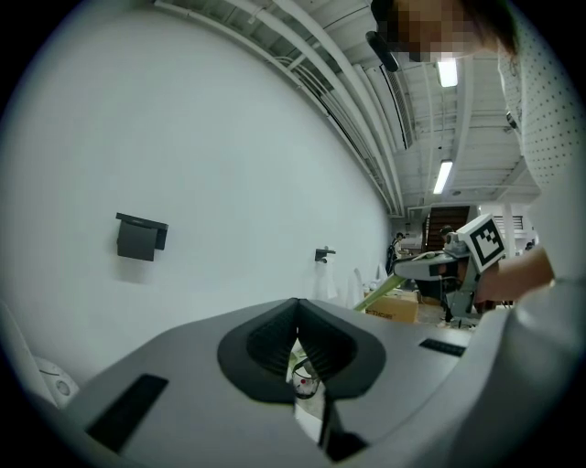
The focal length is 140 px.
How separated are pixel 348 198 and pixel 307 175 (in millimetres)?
768

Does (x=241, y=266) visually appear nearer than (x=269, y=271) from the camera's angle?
Yes

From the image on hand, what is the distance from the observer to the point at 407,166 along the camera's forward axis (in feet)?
6.60

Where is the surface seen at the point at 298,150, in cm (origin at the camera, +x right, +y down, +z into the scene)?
(3.8, -63.5, 97.4)

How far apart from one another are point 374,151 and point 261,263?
2.04m

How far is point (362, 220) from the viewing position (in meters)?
1.90

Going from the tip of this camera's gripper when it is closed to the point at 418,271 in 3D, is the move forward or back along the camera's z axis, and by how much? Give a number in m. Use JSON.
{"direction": "forward", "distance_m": 0.065}

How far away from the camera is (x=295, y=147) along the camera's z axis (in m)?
0.94

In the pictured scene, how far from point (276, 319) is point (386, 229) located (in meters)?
4.19

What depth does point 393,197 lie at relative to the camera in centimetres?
275.5

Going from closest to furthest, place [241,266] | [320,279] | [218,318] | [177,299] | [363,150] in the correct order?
[218,318]
[177,299]
[241,266]
[320,279]
[363,150]

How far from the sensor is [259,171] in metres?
0.74

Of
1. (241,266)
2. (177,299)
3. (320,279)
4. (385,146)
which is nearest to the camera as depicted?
(177,299)

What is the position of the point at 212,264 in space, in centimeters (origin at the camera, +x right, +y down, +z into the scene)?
(-36.2, 14.4, 55.7)

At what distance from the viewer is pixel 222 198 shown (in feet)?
1.95

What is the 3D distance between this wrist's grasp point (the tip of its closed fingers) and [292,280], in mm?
834

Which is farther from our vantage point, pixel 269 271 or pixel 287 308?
pixel 269 271

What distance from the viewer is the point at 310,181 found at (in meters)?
1.07

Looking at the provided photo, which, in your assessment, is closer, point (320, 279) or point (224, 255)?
point (224, 255)

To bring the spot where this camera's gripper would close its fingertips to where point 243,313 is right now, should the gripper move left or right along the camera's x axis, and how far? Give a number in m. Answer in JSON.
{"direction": "left", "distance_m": 0.042}

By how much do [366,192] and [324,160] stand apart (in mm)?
1300

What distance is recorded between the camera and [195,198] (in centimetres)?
51.0

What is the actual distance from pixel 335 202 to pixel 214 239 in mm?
1148

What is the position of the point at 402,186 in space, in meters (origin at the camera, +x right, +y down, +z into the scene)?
(2.501, -1.054, 2.629)

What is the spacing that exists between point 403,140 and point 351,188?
99.9 cm

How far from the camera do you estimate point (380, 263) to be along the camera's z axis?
2.77 meters

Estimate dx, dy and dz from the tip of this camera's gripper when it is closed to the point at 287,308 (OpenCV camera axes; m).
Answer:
(-0.013, 0.002, -0.017)
